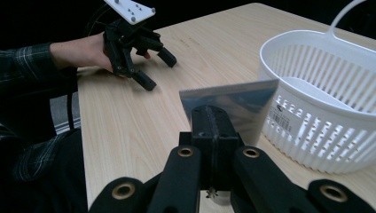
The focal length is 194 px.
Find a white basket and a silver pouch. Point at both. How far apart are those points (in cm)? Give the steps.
White basket: pixel (329, 93), depth ≈ 25.8 cm
Silver pouch: pixel (239, 104), depth ≈ 10.1 cm
Gap in the image plane ≈ 16.4 cm
Depth gap = 25.8 - 10.1 = 15.7 cm
Total distance = √(gap in the image plane² + depth gap²) = √(16.4² + 15.7²) = 22.7 cm
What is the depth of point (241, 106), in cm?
10.3
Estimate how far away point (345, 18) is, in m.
1.11
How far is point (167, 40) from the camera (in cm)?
50.6
